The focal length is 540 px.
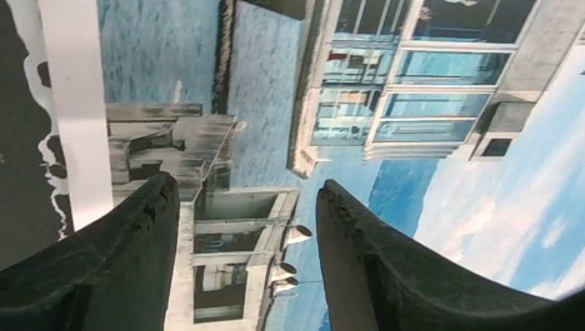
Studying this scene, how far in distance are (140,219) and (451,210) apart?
15.3 cm

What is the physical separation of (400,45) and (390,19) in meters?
0.010

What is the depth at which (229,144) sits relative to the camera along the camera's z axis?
17.8 centimetres

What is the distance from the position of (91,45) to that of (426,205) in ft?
0.466

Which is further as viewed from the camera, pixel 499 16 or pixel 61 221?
pixel 61 221

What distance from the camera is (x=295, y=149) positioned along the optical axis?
0.608ft

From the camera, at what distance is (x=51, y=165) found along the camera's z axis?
0.176 metres

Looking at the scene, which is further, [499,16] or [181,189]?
[181,189]

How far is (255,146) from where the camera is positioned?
0.181m

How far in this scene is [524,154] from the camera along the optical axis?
0.687ft

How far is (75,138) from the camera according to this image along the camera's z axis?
16.6cm

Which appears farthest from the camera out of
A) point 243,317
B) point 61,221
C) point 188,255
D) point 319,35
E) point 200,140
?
point 243,317

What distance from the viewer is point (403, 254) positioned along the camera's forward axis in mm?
93

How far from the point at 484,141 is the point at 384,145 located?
0.126 feet

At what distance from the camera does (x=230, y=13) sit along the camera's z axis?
14.4cm

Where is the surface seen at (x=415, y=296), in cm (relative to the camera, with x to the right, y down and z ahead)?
(1.5, 1.6, 7.0)

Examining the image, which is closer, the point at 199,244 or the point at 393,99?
the point at 393,99

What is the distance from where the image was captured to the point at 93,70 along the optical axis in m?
0.149

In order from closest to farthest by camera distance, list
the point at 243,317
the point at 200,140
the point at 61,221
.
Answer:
the point at 200,140, the point at 61,221, the point at 243,317

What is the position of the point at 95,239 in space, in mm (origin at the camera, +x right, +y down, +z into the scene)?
(-35, 13, 95)

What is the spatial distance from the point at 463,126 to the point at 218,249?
104 mm

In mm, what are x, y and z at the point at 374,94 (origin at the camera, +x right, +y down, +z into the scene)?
(26, -23, 174)

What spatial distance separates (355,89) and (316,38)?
25mm
